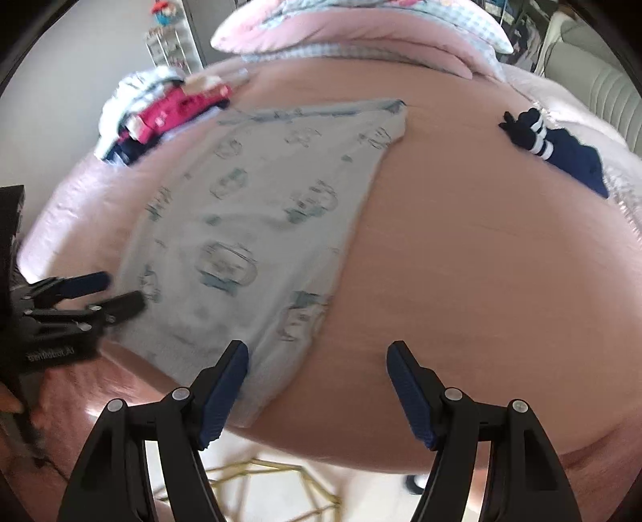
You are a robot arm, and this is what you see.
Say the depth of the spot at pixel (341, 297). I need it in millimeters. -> approx. 152 mm
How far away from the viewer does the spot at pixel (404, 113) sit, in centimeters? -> approx. 25.3 cm
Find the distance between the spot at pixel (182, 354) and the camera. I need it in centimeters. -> approx. 13.5 cm
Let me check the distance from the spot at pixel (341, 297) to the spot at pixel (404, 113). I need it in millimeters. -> approx. 262 mm
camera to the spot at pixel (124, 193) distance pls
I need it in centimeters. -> approx. 27.3 cm
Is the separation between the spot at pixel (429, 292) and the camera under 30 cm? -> yes
